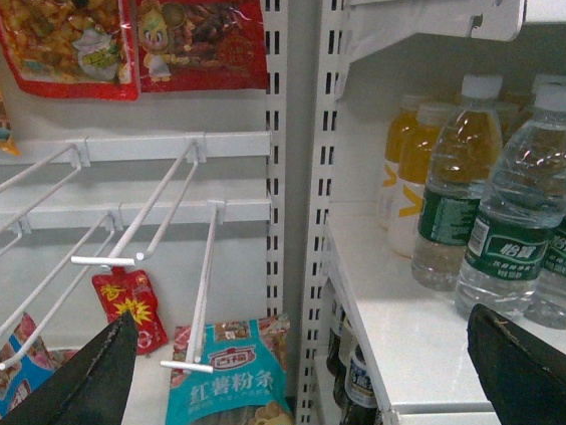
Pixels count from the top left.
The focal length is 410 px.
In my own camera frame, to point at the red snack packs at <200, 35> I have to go up.
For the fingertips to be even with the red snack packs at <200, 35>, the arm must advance 16 inches.
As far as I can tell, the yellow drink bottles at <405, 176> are 18 inches from the camera.
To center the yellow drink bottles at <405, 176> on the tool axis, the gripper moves 6 inches to the right and 4 inches down.
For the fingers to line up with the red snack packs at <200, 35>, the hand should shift 3 inches to the left.
